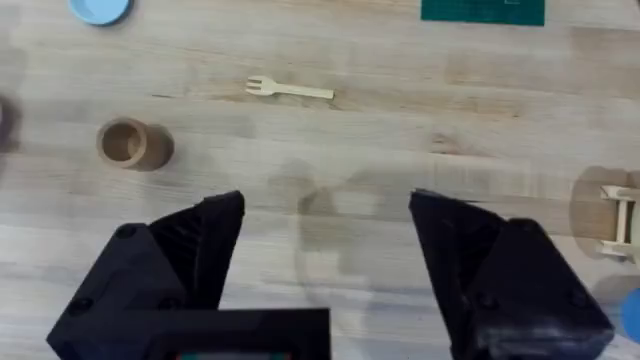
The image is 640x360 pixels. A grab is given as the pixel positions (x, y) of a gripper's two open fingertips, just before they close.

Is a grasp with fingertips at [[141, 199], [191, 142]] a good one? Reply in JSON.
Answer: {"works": false, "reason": "misses"}

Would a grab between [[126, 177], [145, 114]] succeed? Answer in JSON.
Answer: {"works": true}

